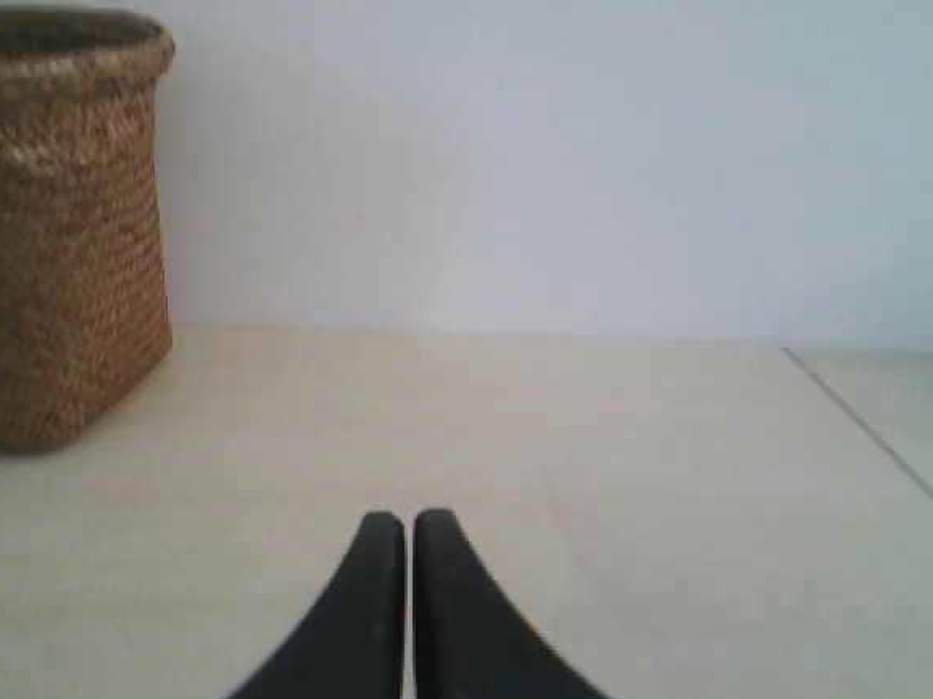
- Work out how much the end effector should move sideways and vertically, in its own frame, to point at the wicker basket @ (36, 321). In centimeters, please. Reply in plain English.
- It's 21.7 cm to the left and 7.3 cm down in the gripper's frame.
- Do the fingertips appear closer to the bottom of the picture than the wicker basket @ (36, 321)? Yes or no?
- Yes.
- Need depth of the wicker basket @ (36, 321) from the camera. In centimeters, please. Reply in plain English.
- Roughly 46.8 cm from the viewpoint.
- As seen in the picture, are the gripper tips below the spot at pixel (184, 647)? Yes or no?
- No.
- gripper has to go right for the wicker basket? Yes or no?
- no
